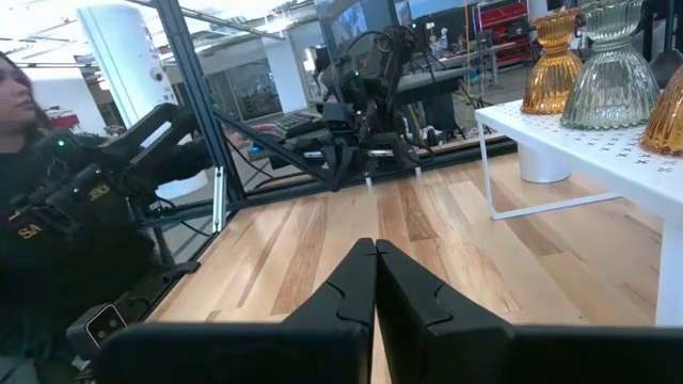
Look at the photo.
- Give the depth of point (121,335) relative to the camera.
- It's 3.6 centimeters away.
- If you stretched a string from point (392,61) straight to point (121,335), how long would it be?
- About 71.1 centimeters.
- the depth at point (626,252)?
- I'd estimate 35.3 centimeters.
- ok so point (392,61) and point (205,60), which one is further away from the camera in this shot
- Point (205,60), it's more distant.
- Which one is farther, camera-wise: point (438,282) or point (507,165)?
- It's point (507,165).
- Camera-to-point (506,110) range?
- Around 39.9 centimeters.
